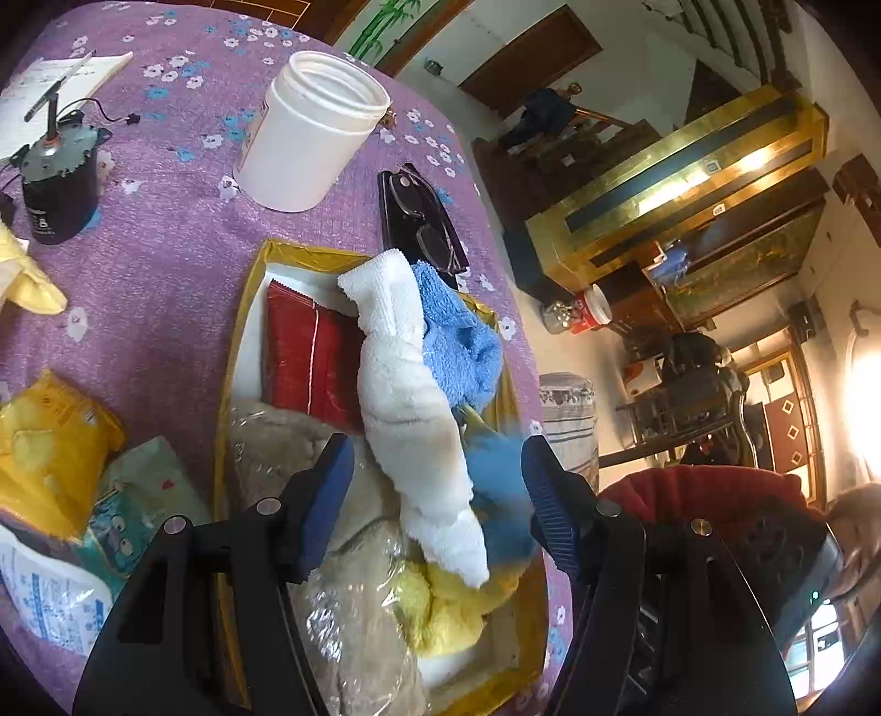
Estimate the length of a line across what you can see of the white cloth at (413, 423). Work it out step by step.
Real size ≈ 4.2 cm
Edges: (366, 437), (451, 413)
Apparent size = √((451 - 366)² + (437 - 413)²) = 88 px
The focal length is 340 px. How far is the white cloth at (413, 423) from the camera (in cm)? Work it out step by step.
Depth = focal length × real size / apparent size = 340 × 4.2 / 88 = 16.2 cm
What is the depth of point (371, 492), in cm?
15.1
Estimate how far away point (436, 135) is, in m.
0.472
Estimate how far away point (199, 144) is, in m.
0.187
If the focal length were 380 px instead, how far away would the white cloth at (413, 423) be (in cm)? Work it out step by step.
Depth = focal length × real size / apparent size = 380 × 4.2 / 88 = 18.1 cm
